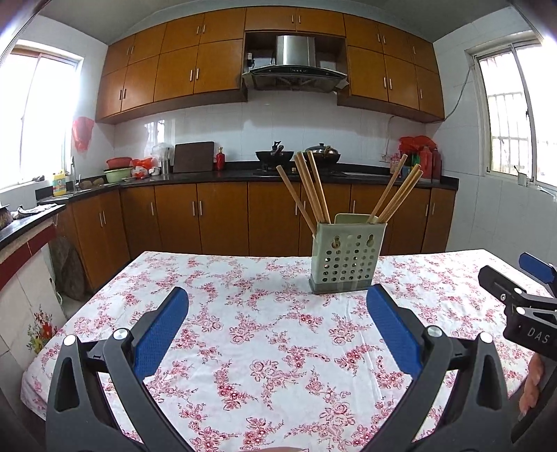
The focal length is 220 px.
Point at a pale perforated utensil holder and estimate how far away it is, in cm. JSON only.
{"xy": [347, 247], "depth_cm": 35.7}
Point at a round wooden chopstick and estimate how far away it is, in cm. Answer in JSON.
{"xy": [298, 159], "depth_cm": 29.3}
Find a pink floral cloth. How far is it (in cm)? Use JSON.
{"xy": [267, 363], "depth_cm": 23.0}
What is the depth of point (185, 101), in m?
1.561
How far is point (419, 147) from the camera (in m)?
1.643
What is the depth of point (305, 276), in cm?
44.6
